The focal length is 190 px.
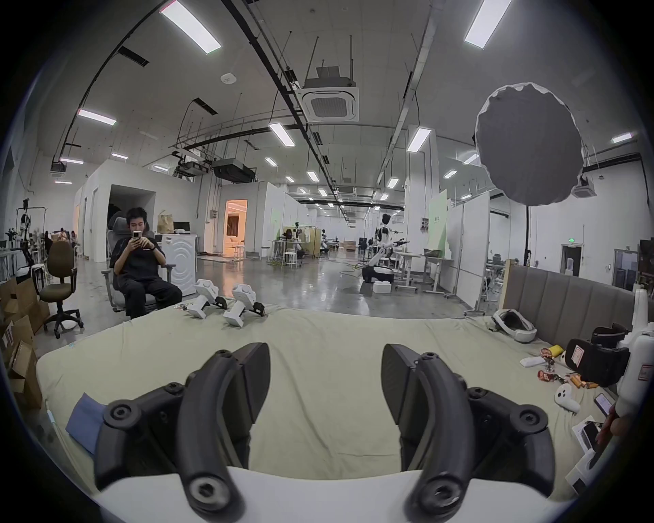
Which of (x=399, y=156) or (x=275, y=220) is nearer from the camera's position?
(x=399, y=156)

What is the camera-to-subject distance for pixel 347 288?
12.059ft

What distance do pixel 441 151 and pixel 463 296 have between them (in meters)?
5.422

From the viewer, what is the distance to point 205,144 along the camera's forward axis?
434.0cm

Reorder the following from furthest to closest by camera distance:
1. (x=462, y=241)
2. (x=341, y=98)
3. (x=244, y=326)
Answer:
(x=462, y=241)
(x=341, y=98)
(x=244, y=326)

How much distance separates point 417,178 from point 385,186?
1.709m

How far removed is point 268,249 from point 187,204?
144.73 inches

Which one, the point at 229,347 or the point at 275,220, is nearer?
the point at 229,347

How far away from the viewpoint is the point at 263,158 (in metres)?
6.659

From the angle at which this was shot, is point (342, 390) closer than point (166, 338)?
Yes

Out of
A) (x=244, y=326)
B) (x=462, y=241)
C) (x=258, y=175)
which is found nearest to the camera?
(x=244, y=326)

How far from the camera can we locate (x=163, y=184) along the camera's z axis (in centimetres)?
467.0

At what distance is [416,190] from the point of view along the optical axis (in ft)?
18.204

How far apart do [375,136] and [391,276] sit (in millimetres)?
5043

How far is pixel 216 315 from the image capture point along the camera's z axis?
2.681ft

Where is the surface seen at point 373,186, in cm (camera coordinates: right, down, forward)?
(195.7, -318.6, 750.8)

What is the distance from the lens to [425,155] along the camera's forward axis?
17.494ft

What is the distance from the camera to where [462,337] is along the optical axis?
2.341 ft

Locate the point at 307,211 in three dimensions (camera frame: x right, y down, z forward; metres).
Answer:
(-0.772, -2.022, 7.530)

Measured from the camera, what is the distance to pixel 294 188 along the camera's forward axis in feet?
25.284

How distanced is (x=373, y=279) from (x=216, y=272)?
3.703 m

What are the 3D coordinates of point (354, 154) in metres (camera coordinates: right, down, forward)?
(1.069, -4.173, 6.702)

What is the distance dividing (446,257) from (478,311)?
142.7cm
